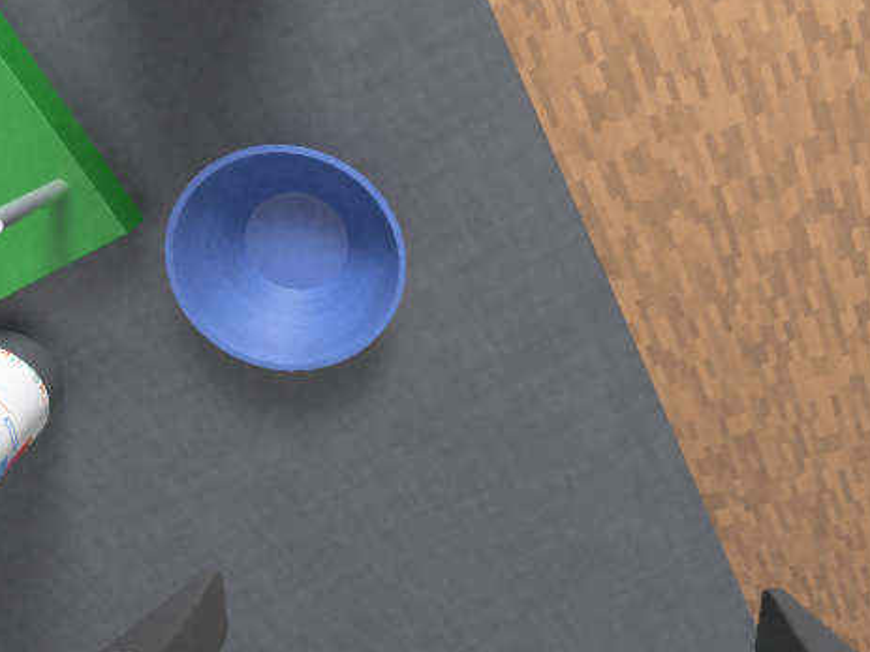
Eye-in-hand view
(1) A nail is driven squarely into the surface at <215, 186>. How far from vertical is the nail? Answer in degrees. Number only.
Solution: 57
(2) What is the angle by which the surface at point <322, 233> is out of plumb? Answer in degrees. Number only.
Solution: 90
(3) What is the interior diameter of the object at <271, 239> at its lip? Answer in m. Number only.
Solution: 0.081
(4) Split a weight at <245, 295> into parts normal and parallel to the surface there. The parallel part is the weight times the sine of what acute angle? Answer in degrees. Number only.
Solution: 54
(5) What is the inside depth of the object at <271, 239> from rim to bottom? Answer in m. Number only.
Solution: 0.029
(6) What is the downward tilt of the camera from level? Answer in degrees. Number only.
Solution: 66
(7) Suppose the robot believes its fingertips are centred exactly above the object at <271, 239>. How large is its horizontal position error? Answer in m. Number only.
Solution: 0.052
